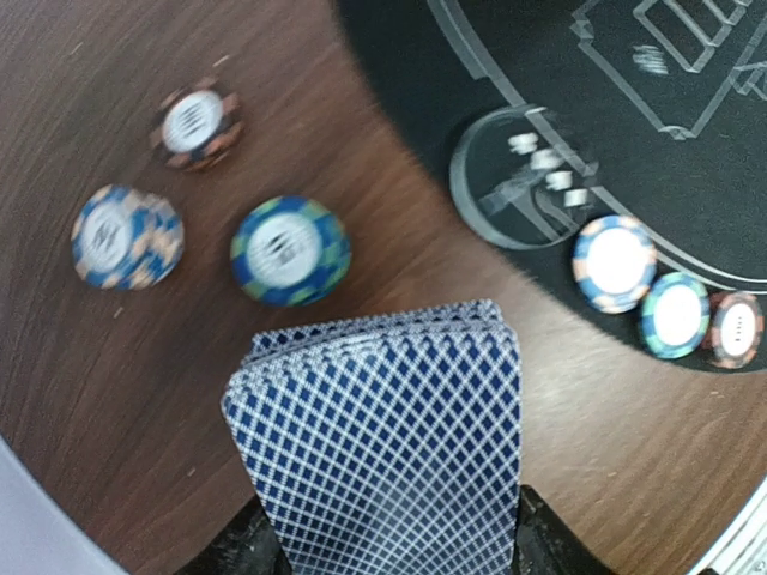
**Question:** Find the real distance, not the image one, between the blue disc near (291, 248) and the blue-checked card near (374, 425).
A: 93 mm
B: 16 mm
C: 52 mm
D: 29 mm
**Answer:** A

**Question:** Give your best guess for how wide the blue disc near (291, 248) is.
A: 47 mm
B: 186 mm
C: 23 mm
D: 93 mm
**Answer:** A

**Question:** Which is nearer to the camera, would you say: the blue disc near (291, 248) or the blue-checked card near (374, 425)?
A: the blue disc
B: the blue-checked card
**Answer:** B

